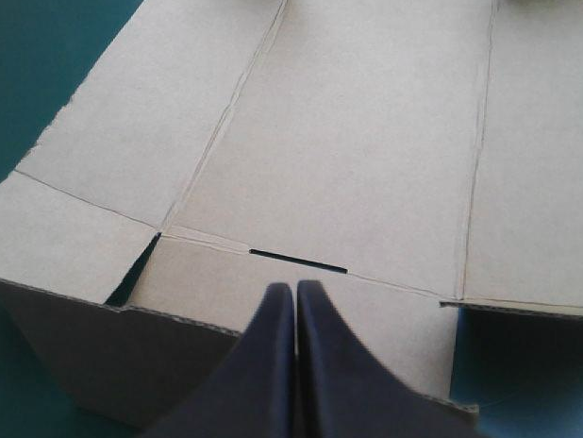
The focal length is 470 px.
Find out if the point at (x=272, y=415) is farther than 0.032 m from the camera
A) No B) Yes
B)
